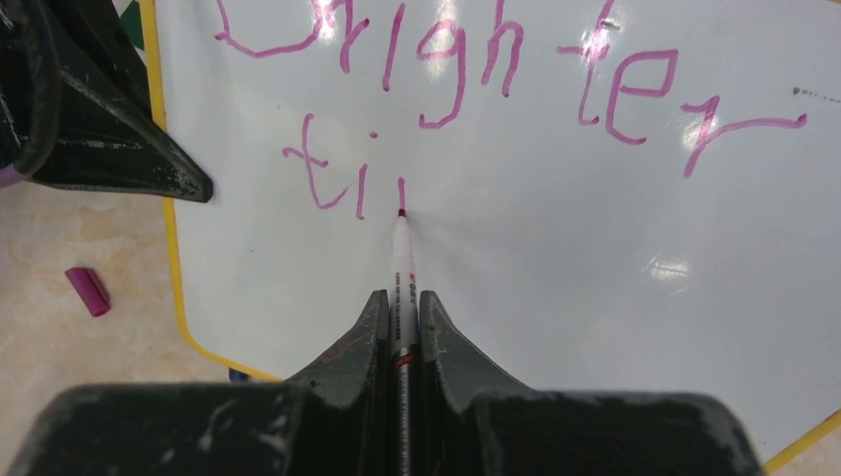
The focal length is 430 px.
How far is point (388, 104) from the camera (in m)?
0.172
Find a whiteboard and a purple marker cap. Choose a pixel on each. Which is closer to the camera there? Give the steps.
Whiteboard: at (626, 233), depth ≈ 17.7 cm
Purple marker cap: at (82, 277), depth ≈ 31.9 cm
Compare the depths: 17.7 < 31.9
Closer: whiteboard
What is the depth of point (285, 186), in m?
0.203
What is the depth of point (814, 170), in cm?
14.8
